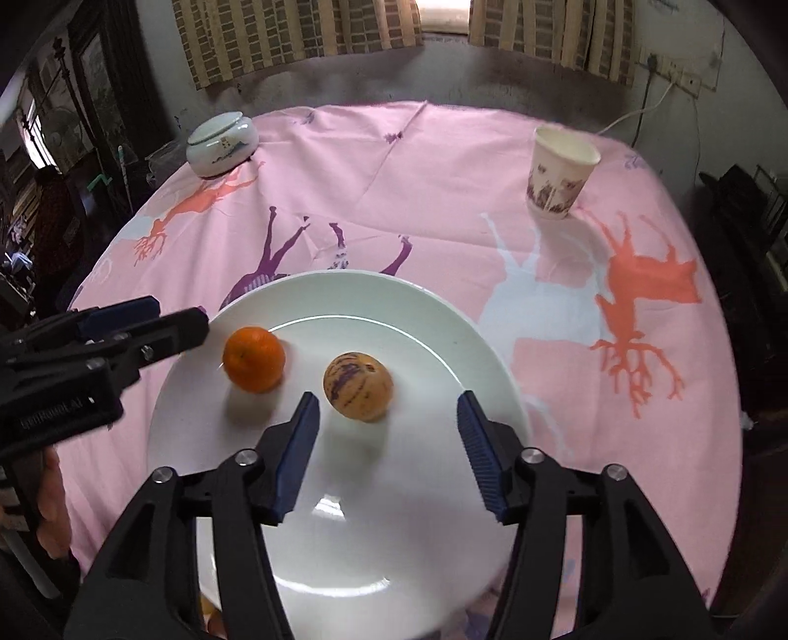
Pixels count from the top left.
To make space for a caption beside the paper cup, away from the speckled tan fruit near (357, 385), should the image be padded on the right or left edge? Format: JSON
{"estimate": "right"}
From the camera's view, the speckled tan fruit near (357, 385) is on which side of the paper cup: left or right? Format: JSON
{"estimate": "left"}
